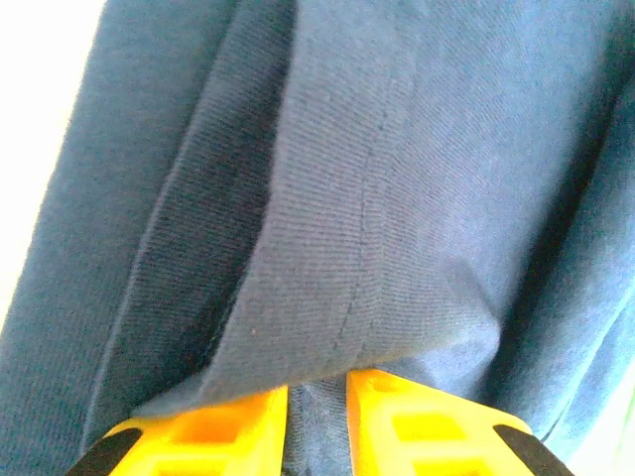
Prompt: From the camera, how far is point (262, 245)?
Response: 6.6 cm

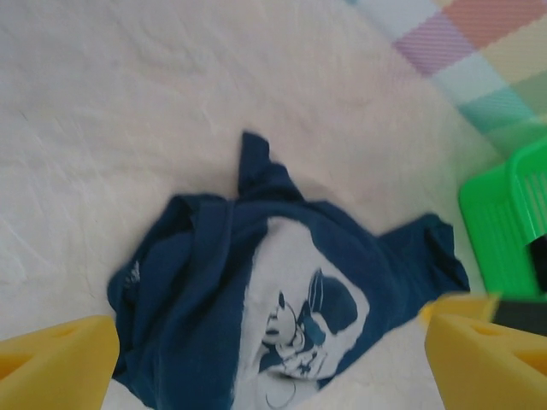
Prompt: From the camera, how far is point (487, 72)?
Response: 50.6 cm

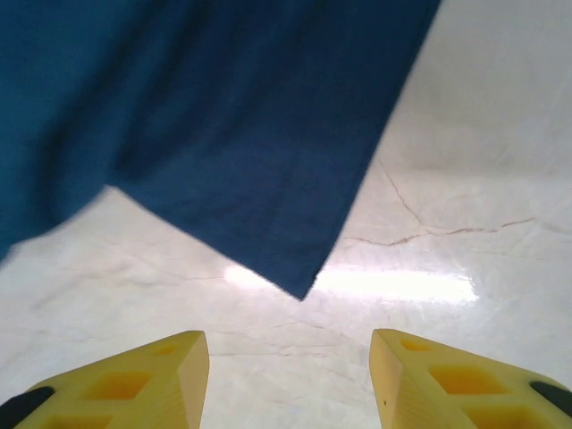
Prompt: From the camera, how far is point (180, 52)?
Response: 14.5 cm

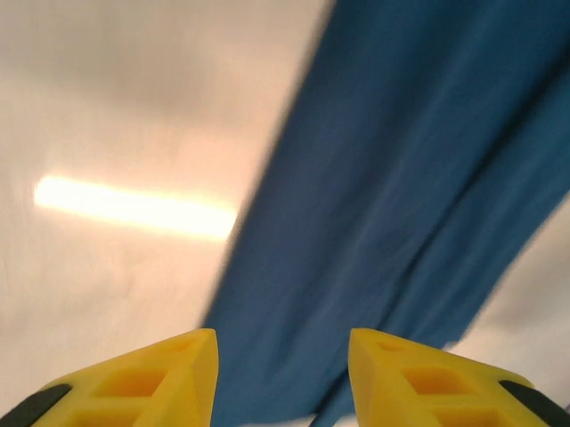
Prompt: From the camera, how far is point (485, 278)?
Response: 25.9 cm

